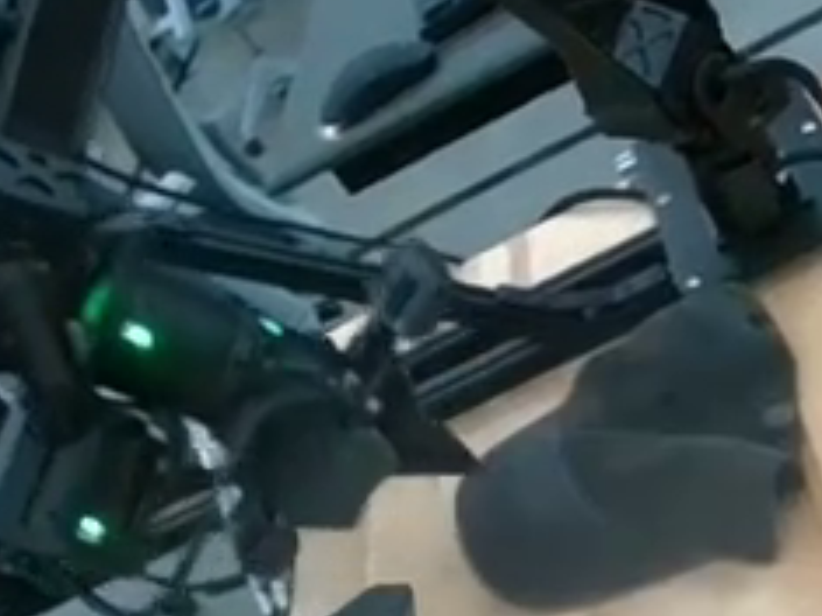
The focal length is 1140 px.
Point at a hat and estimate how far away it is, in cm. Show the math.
Position in the image: (638, 470)
Edge pixels: (458, 492), (795, 409)
Span in the image = √((795 − 458)² + (492 − 409)²) = 347 px
Physical span ≈ 19.1 cm
Depth = focal length × physical span ÷ span in the image = 1140 × 19.1 ÷ 347 = 62.7 cm
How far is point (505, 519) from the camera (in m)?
0.613
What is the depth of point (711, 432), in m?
0.597
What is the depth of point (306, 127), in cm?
110.0
